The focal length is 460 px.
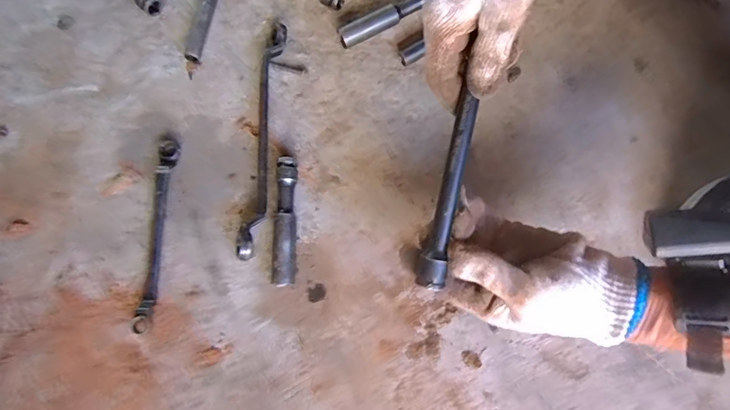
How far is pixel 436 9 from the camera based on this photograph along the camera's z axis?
33.8 centimetres

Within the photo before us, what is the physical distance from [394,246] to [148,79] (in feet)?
1.109

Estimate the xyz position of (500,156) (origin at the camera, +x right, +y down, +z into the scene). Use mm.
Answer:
(146, -52, 494)

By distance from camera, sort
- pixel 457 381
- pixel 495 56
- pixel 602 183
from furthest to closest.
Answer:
pixel 602 183
pixel 457 381
pixel 495 56

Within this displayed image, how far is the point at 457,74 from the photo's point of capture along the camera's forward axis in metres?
0.369

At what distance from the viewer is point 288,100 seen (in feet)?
1.700

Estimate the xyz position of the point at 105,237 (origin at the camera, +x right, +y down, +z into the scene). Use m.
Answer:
(-0.271, 0.034, 0.479)

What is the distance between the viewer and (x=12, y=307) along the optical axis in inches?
18.26

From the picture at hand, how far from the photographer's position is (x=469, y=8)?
32.9cm

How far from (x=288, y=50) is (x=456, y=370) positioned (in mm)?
395

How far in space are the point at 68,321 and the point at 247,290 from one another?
178mm

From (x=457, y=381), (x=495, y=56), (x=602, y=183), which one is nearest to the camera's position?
(x=495, y=56)

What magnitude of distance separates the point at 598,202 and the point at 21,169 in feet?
2.042

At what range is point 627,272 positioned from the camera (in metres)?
0.358

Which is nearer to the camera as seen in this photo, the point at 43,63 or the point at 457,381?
the point at 457,381

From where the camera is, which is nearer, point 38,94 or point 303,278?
point 303,278

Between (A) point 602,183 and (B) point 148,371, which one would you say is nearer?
(B) point 148,371

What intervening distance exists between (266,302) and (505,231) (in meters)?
0.243

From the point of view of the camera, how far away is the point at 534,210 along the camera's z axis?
48.6cm

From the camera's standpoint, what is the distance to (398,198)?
0.488 metres

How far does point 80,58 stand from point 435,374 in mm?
527

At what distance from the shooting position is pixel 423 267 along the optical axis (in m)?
0.382

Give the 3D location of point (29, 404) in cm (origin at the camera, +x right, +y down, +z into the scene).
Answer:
(-32.2, 19.2, 44.1)
